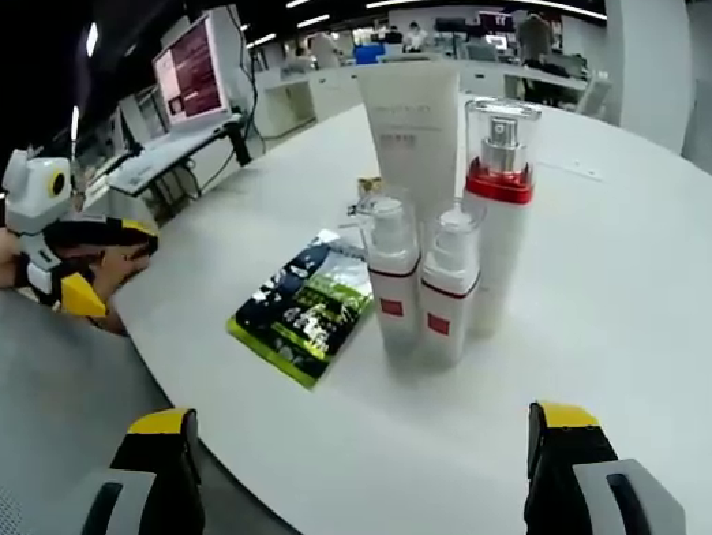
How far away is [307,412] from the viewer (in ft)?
0.627

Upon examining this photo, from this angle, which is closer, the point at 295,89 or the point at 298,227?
the point at 298,227

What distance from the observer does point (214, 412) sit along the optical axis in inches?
7.86

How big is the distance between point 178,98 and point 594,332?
0.889 meters

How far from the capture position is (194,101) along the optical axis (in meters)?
0.509

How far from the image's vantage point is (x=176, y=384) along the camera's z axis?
0.225m

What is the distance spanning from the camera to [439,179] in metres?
0.159

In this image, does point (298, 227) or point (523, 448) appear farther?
point (298, 227)

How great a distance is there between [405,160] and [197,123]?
628 millimetres

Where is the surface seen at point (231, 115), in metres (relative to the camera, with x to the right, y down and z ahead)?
(-0.249, -0.307, 0.482)

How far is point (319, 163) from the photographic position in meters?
0.535

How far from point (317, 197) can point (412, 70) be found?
0.316 meters

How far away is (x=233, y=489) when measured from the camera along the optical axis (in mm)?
154

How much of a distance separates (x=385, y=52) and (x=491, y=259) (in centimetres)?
296.1

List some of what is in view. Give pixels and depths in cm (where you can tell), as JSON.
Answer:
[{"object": "white round table", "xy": [640, 310]}, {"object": "tall white tube", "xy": [408, 126], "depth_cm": 14.7}, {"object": "red collar", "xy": [499, 186], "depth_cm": 13.1}, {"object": "dark green sachet", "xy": [310, 306], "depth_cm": 26.1}]

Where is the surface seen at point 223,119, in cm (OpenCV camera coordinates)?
(-27.1, -30.5, 49.0)

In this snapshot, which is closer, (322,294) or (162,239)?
(322,294)

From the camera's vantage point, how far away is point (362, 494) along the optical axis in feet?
0.462
